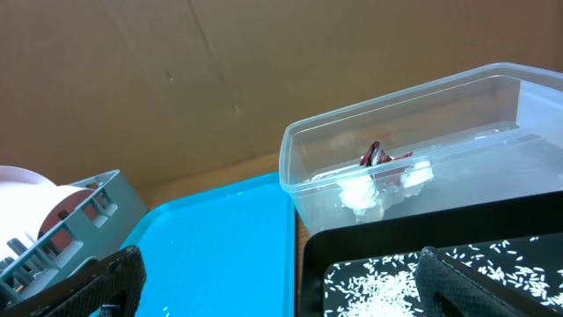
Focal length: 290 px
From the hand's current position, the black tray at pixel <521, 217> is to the right.
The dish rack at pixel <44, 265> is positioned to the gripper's left.
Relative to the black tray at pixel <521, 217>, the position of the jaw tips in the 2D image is lower.
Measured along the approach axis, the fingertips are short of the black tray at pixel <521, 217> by 14.5 cm.
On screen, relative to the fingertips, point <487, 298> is lower.
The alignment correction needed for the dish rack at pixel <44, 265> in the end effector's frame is 32.3 cm left and 22.4 cm down.
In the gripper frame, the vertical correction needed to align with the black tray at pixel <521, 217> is 8.8 cm down.
